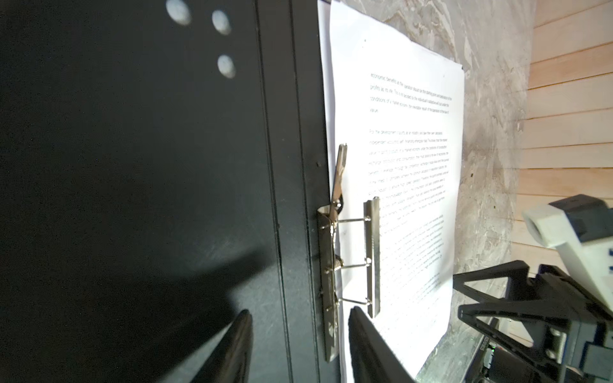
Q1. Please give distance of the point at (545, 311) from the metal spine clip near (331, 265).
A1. ~21.3 centimeters

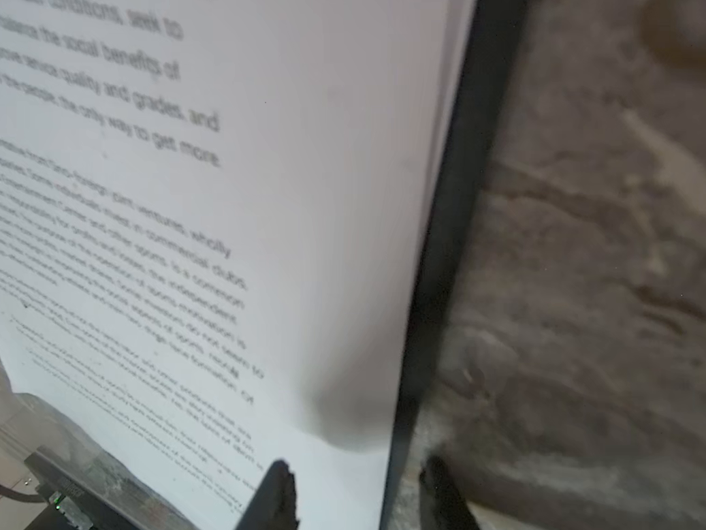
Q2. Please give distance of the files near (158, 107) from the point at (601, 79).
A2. ~6.4 centimeters

